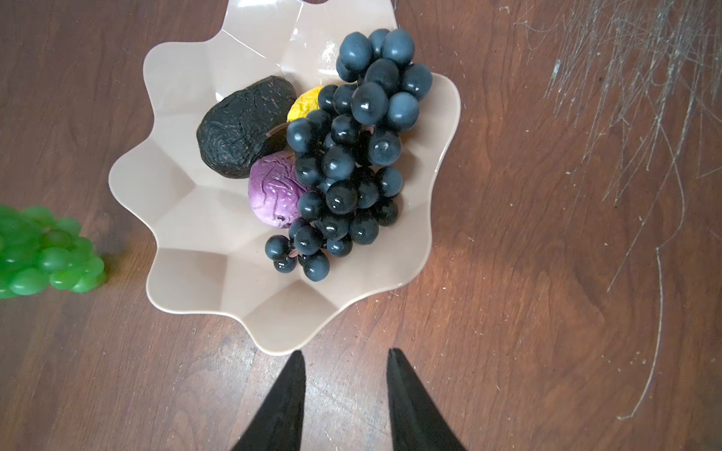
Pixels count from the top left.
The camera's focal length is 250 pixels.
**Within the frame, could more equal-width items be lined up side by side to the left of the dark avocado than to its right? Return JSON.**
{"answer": "no"}

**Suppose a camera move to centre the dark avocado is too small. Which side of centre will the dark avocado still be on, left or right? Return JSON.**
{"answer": "left"}

